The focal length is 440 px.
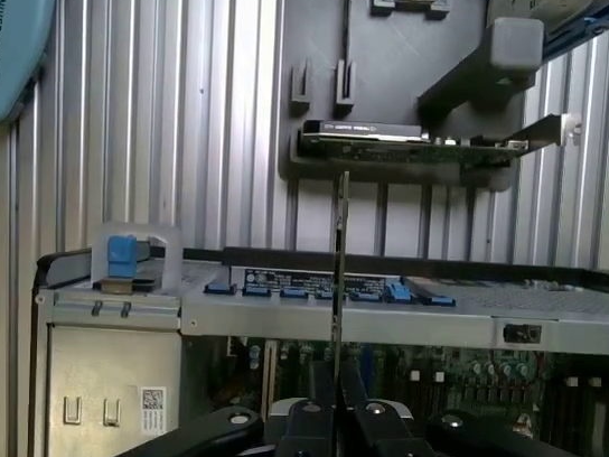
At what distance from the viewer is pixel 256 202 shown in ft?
1.258

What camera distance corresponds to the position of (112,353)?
21.7 cm

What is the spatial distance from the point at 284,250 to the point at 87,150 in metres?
0.188

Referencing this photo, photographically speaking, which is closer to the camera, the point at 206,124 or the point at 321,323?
the point at 321,323

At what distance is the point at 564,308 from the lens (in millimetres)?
265

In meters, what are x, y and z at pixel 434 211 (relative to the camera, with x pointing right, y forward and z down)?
(0.116, 0.395, -0.015)

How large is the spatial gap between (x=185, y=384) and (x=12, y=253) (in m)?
0.239

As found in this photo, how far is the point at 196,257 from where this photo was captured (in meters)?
0.376

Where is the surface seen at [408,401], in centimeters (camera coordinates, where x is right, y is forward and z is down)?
(8.9, 37.4, 14.9)

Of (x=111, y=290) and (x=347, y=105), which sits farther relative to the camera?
(x=347, y=105)

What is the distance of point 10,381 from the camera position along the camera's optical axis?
369 millimetres

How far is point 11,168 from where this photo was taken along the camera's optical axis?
36.9cm

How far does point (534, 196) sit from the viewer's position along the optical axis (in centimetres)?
40.0

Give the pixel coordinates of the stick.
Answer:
(339, 264)

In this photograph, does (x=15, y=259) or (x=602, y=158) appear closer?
(x=15, y=259)

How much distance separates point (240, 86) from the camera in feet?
1.253

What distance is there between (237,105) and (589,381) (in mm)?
382

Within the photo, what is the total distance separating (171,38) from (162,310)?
0.263 meters
